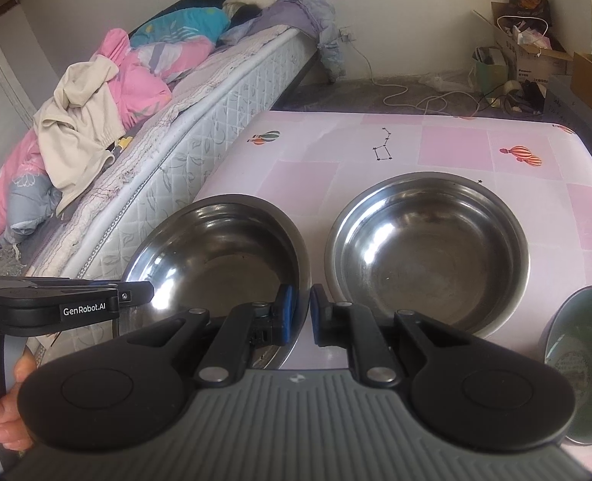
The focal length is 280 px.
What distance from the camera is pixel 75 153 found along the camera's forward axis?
2.054 ft

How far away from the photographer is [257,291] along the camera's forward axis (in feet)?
0.625

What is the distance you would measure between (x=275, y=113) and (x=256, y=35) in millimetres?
823

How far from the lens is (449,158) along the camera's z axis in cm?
31.2

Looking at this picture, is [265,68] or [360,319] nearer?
[360,319]

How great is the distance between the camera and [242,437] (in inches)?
1.59

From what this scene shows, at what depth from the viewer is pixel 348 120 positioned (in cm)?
43.0

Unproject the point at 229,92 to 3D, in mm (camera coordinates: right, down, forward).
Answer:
(-211, -461, 795)

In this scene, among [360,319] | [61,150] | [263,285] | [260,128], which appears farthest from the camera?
[61,150]

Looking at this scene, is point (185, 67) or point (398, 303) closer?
point (398, 303)

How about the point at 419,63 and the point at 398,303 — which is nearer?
the point at 398,303

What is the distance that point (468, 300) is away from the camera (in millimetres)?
205

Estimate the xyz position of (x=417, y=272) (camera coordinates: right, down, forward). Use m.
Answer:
(0.108, 0.029, 0.236)

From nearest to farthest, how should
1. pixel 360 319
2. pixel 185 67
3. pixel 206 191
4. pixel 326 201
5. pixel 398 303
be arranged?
pixel 360 319, pixel 398 303, pixel 326 201, pixel 206 191, pixel 185 67

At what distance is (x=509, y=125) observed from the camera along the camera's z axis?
12.22 inches

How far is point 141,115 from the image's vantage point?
72.2 centimetres

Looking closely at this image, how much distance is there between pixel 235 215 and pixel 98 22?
287.5 centimetres

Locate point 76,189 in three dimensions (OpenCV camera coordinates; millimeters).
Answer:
(-568, -124, 568)

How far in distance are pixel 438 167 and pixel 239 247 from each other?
0.258 meters

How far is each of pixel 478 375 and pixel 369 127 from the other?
41.2 centimetres

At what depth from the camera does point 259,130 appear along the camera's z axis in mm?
483

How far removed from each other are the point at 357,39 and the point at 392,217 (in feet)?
5.145

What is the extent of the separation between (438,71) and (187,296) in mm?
1729
